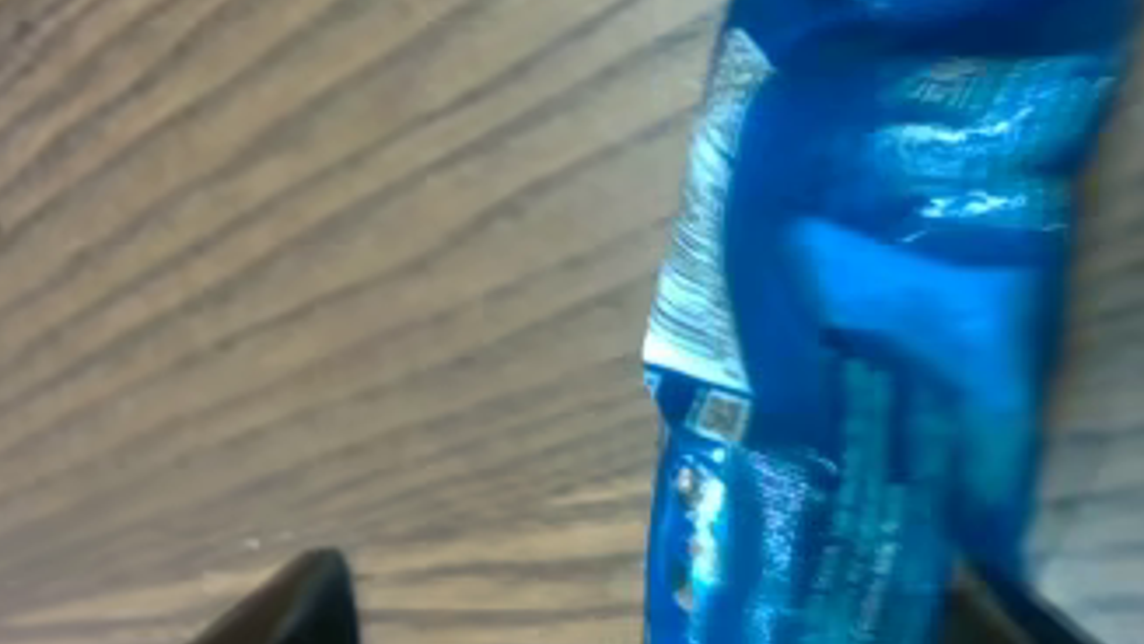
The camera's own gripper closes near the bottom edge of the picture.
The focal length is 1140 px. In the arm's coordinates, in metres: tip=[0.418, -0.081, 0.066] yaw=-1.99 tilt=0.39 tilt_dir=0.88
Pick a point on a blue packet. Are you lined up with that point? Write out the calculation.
Blue packet: pixel (911, 85)
Going straight down, the gripper lands at: (724, 475)
Error right in the picture ≈ 0.013 m
Error up in the picture ≈ 0.037 m
Picture right, in the arm's axes = (cos(yaw), sin(yaw)) = (cos(-1.99), sin(-1.99)) = (-0.407, -0.913)
Picture up, in the arm's axes = (-sin(yaw), cos(yaw)) = (0.913, -0.407)
Move = error right * picture right + error up * picture up = 0.013 * (-0.407, -0.913) + 0.037 * (0.913, -0.407) = (0.028, -0.027) m
New position = tip + move = (0.418, -0.081) + (0.028, -0.027) = (0.446, -0.108) m
Length of the move = sqrt(0.028^2 + (-0.027)^2) = 0.039 m
Lined up (within 0.02 m)? 0.039 >= 0.02, so no
